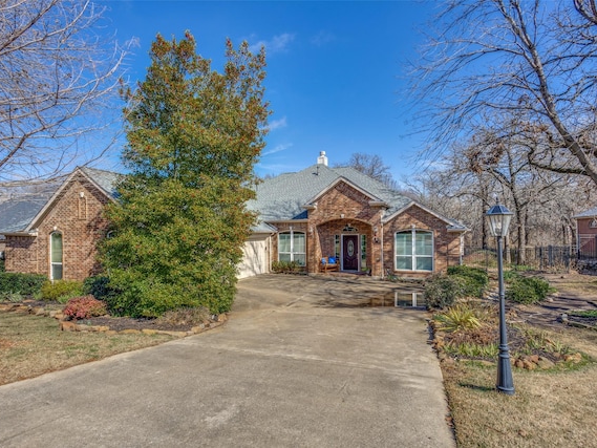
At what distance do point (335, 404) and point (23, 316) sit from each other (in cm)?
1092

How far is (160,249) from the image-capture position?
9.08 m

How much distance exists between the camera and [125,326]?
8.82 metres

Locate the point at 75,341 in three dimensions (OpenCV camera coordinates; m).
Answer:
(-5.00, 2.62, 7.67)

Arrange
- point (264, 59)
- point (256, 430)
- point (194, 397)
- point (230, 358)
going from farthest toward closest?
1. point (264, 59)
2. point (230, 358)
3. point (194, 397)
4. point (256, 430)

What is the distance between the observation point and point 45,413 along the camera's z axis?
14.5 ft

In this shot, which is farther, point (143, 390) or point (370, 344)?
point (370, 344)

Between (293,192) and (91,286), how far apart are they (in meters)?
14.8

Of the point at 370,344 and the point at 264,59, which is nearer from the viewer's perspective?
the point at 370,344

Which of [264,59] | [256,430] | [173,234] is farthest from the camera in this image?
[264,59]

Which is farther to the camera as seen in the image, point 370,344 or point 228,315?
point 228,315

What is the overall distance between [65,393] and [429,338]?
7.19 meters

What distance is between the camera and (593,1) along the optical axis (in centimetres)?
862

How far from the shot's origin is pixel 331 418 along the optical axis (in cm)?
444

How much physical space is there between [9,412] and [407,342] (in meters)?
7.07

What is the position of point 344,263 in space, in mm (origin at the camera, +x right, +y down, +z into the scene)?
(2790, 2431, 21568)

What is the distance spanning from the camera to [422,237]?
18761mm

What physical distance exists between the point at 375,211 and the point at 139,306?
13.4 meters

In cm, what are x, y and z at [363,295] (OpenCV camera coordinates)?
(260, 287, 1426)

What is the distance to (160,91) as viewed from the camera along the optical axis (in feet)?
33.4

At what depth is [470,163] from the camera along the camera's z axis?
11708 millimetres

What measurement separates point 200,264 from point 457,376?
6.50 metres

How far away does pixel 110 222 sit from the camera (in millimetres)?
13686
